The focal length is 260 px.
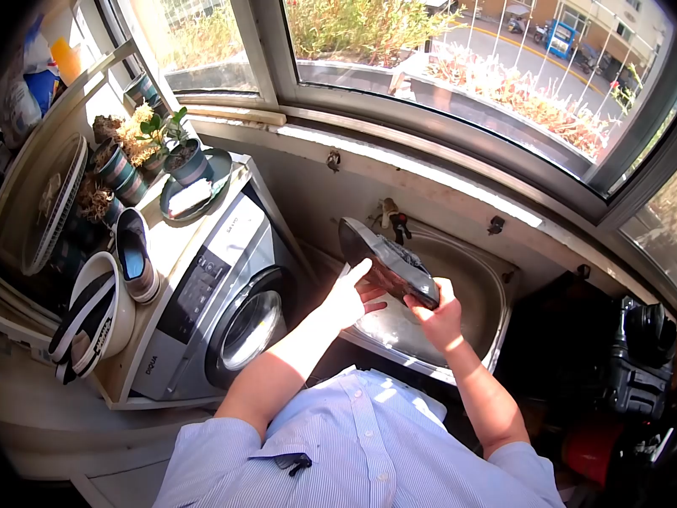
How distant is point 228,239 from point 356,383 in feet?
1.47

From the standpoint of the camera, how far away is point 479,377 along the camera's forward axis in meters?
0.34

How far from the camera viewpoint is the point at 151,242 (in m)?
0.50

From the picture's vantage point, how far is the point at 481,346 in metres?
0.63

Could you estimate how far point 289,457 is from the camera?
19.0cm

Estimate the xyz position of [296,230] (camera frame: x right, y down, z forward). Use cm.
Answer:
(-20.9, -11.9, 128.3)

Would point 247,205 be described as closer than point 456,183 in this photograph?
No

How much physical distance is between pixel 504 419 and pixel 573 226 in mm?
389

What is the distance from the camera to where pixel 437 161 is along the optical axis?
447mm

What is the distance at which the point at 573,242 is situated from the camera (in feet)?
1.15

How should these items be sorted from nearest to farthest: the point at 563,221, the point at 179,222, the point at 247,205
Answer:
the point at 563,221 < the point at 179,222 < the point at 247,205

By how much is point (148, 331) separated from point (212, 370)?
10.91 inches

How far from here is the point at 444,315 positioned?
1.234ft

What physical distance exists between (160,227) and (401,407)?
2.019 ft

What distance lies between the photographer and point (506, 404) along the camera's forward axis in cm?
30.3

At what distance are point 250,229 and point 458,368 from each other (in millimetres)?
557

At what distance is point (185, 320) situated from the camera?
1.767 ft

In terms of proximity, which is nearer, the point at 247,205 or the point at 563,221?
the point at 563,221

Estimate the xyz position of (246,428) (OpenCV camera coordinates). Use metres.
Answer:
(-0.118, 0.214, 0.256)

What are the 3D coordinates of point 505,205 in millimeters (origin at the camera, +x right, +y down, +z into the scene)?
(299, -89, 394)

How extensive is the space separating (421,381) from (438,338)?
98.1 cm

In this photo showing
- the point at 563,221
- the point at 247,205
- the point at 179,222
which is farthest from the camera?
the point at 247,205
